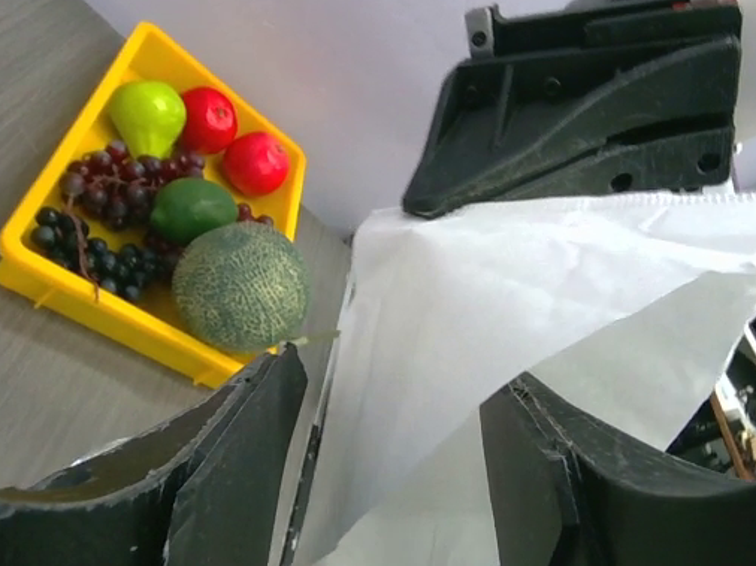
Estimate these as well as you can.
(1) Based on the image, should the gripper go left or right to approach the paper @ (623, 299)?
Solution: right
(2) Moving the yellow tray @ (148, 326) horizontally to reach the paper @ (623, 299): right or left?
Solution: right
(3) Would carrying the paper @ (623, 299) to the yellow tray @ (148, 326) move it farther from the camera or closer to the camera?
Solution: farther
